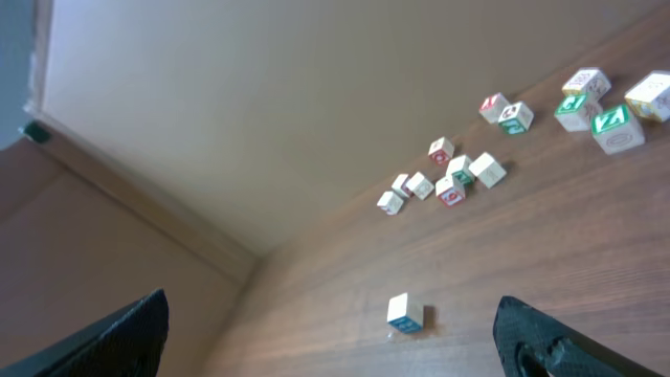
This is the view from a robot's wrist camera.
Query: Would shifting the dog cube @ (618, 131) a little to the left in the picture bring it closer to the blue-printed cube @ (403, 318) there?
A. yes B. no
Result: A
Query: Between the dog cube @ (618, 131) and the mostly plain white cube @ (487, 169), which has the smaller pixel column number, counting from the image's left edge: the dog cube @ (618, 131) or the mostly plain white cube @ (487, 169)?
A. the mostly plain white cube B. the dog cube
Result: A
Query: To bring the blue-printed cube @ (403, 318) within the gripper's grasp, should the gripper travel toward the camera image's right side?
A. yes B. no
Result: A
